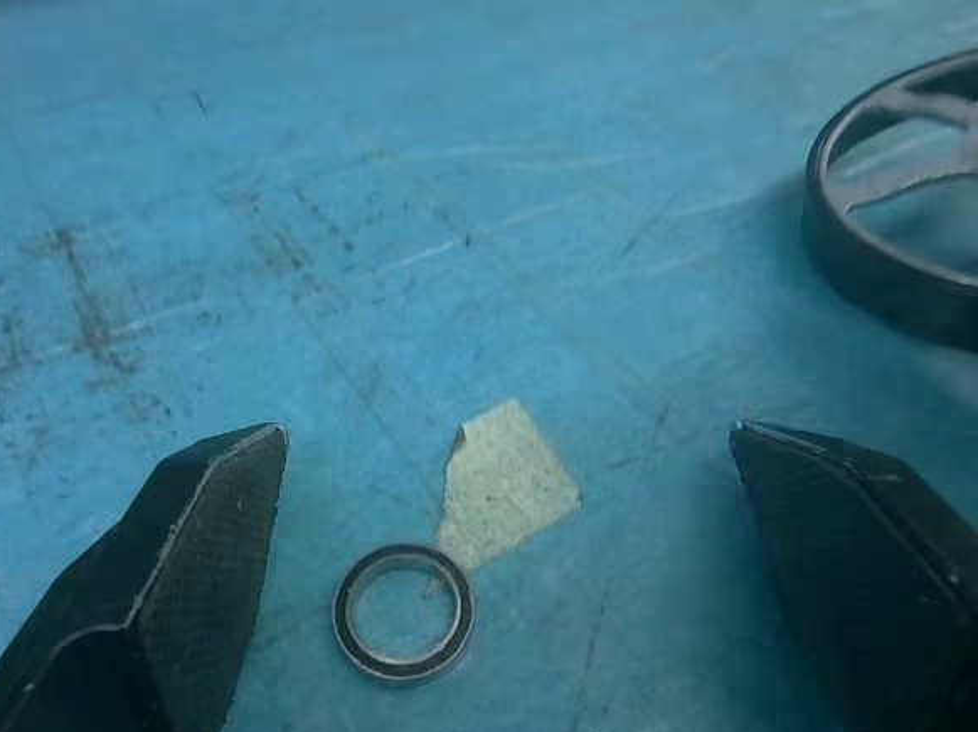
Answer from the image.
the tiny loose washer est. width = 20 millimeters.
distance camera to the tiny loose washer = 98 millimeters.
